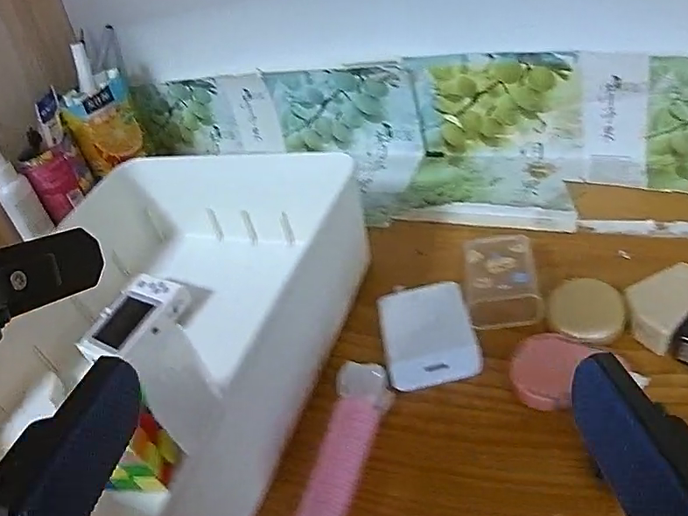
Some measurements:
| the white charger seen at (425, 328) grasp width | 2 in |
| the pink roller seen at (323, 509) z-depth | 10 in |
